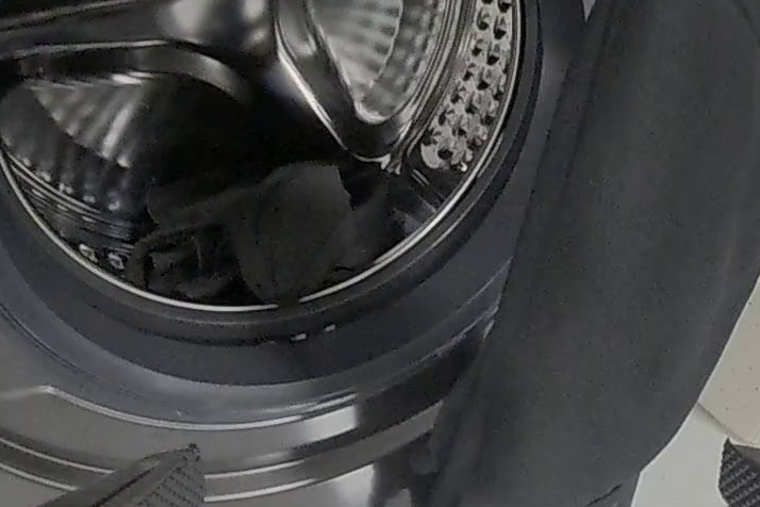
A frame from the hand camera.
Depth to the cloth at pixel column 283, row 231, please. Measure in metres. ~0.346 metres
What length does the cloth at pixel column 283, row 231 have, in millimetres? ~195 millimetres
